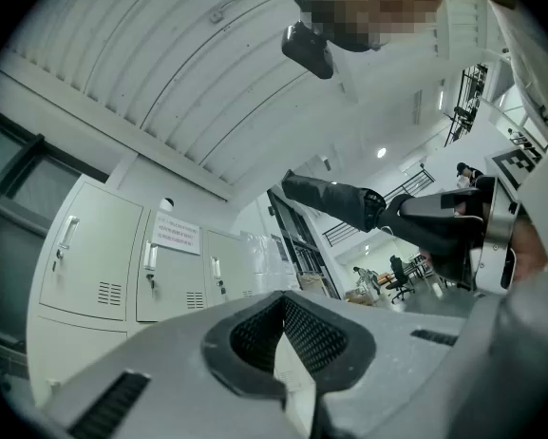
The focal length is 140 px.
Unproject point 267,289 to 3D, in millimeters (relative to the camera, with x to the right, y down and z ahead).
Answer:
(-46, 465, 898)

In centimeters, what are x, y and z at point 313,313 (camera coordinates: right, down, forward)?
(2.3, 5.4, 7.2)

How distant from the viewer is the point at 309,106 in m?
1.224

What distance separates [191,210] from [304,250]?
3.309m

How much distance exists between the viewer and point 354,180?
575.8 centimetres

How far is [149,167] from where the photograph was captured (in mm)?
1007

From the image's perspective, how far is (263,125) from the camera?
4.275 ft

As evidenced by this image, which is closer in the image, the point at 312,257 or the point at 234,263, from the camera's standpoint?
the point at 234,263

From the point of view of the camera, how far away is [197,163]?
141.6 centimetres

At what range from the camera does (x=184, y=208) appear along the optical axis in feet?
3.777

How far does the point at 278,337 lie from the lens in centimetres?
9.2

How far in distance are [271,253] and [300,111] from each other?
4.638 ft

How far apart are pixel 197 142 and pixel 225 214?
0.816 meters

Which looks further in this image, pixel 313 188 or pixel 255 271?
pixel 255 271

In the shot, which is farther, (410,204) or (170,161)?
(170,161)

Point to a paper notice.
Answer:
(177, 234)

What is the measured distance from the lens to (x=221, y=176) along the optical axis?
1634 millimetres

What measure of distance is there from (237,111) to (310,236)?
4.997m
